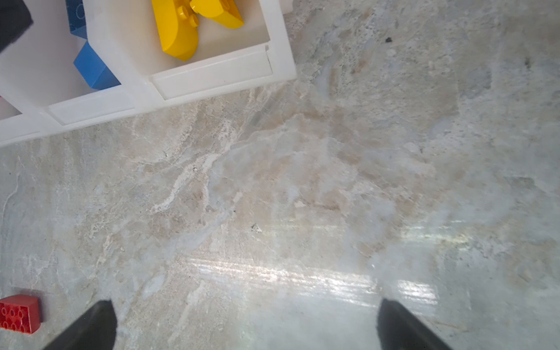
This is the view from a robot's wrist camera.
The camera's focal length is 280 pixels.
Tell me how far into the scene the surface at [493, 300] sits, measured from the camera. 20.4 centimeters
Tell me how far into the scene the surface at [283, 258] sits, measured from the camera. 23.8 centimeters
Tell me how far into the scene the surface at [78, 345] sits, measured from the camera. 7.2 centimeters
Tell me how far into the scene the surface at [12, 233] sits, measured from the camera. 32.9 centimeters
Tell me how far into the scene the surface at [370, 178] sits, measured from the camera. 21.4 centimeters
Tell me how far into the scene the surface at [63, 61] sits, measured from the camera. 25.2 centimeters
